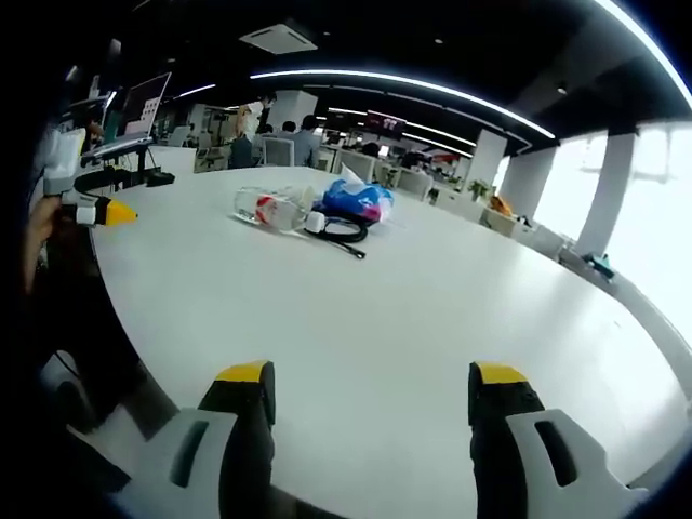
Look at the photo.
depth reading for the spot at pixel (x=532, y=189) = 379 cm
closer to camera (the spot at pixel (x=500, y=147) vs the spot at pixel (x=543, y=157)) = the spot at pixel (x=543, y=157)
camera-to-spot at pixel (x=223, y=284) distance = 21 cm
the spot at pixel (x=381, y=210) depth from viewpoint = 45 cm
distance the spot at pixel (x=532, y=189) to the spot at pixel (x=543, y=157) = 85 cm
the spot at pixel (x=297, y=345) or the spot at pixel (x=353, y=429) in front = the spot at pixel (x=353, y=429)
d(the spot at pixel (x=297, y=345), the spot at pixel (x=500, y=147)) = 645 cm
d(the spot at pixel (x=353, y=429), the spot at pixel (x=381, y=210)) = 39 cm
